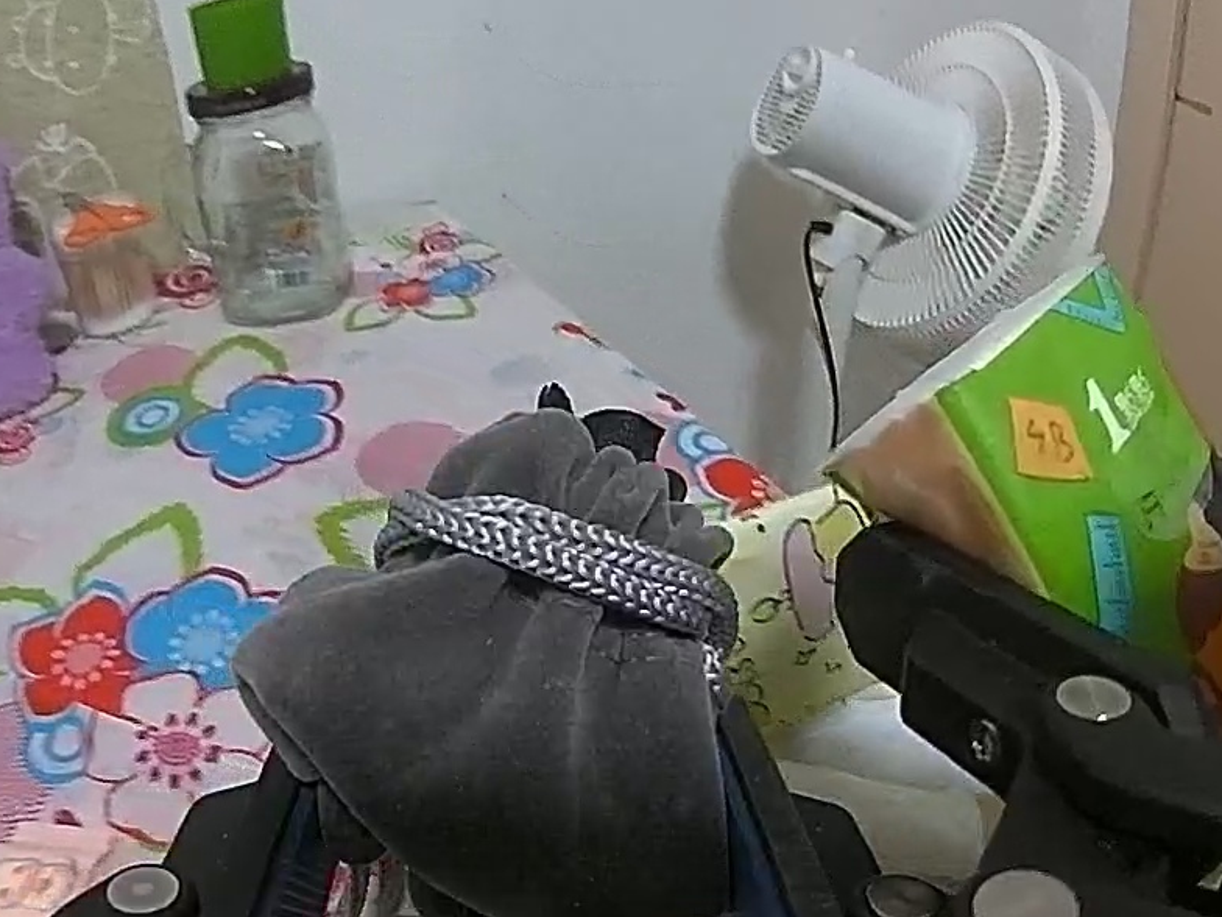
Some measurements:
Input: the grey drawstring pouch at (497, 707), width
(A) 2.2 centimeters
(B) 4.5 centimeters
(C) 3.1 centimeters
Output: B
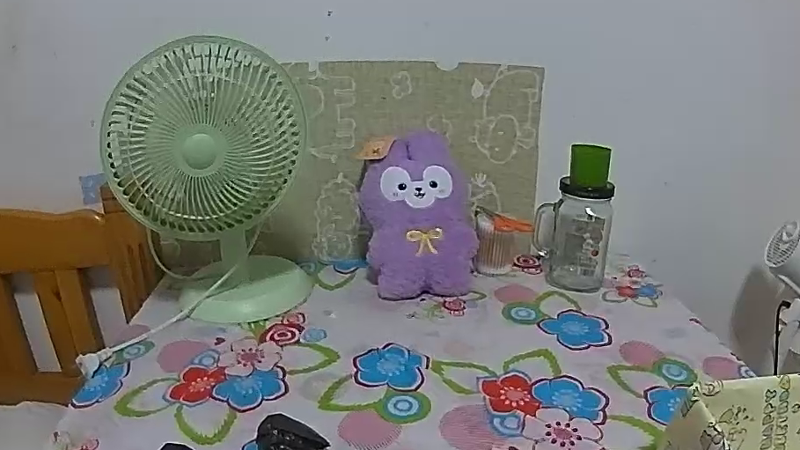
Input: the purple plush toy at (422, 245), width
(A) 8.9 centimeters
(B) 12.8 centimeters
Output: B
